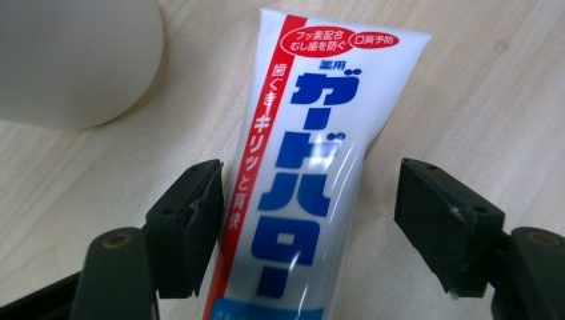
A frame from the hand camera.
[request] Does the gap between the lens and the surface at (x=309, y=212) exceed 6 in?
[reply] Nope.
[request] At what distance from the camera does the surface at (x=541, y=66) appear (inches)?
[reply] 4.8
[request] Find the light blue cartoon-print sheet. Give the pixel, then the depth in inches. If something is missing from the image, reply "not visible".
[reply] not visible
